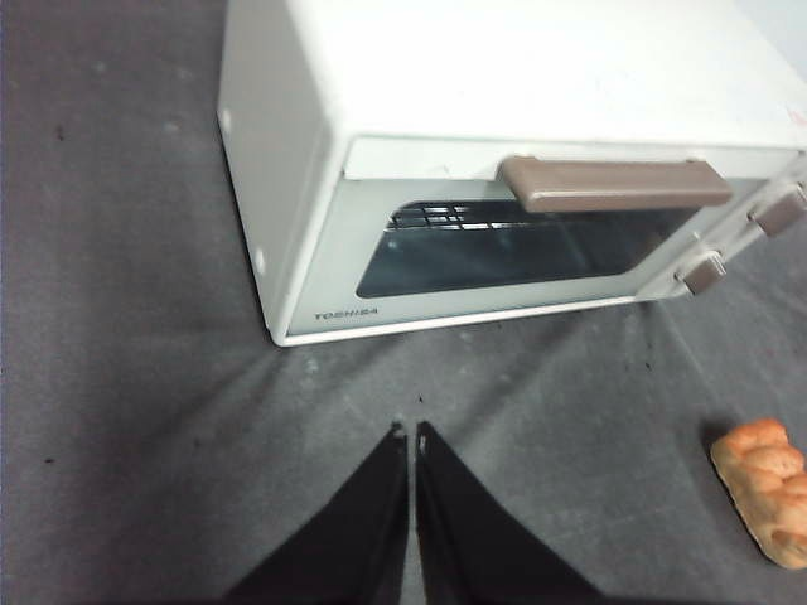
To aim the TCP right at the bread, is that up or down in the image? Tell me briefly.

Should be down.

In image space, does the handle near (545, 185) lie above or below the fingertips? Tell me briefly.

The handle near (545, 185) appears above the fingertips in the frame.

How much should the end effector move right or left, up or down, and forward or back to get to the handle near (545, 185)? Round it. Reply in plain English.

Looks like 0.06 m to the right, 0.03 m up and 0.14 m forward.

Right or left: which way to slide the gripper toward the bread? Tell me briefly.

Right, that's it.

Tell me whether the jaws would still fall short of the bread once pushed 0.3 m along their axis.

No

